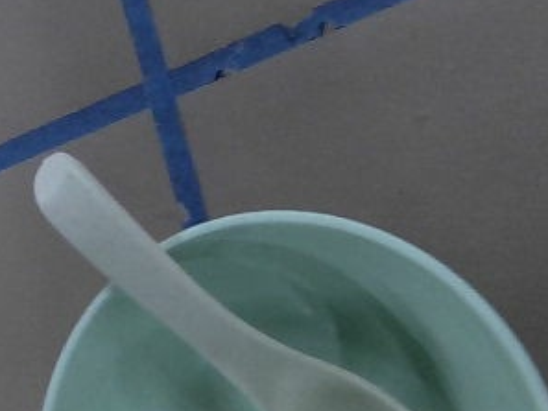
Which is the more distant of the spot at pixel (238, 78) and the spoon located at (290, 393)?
The spot at pixel (238, 78).
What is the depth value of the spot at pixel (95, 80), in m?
Approximately 0.306 m.
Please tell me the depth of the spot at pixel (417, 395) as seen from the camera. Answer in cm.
Approximately 24.9 cm.
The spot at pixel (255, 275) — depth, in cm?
Approximately 24.3 cm.
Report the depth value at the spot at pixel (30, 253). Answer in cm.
Approximately 30.6 cm.
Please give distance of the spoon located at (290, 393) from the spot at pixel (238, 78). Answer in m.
Approximately 0.108 m.
